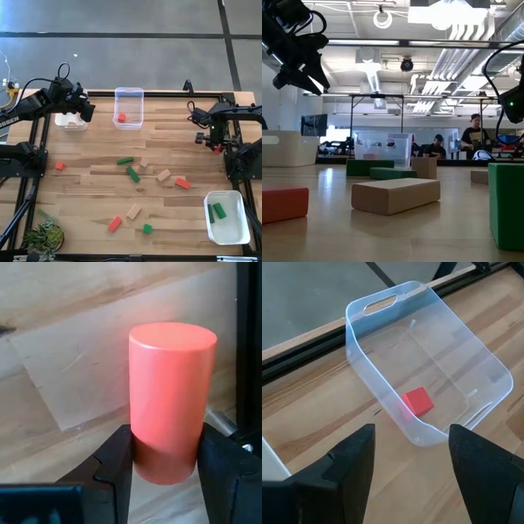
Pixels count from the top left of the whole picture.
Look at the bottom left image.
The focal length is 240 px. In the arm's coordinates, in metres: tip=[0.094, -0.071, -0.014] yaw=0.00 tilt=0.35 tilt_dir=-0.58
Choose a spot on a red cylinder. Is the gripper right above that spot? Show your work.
Red cylinder: at (170, 393)
Where the gripper would land: (161, 434)
Error right in the picture ≈ -0.006 m, after correcting for the viewing angle (in raw pixels, the point is right of the landing spot)
Error up in the picture ≈ 0.033 m
Picture right, in the arm's axes = (cos(yaw), sin(yaw)) = (cos(0.00), sin(0.00)) = (1.000, 0.000)
Picture up, in the arm's axes = (-sin(yaw), cos(yaw)) = (0.000, 1.000)
Move = error right × picture right + error up × picture up = -0.006 × (1.000, 0.000) + 0.033 × (0.000, 1.000) = (-0.006, 0.033) m
Goal = tip + move = (0.094, -0.071) + (-0.006, 0.033) = (0.088, -0.038) m
Length of the move = √((-0.006)² + 0.033²) = 0.034 m
Lined up (within 0.02 m)? 0.034 ≥ 0.02, so no
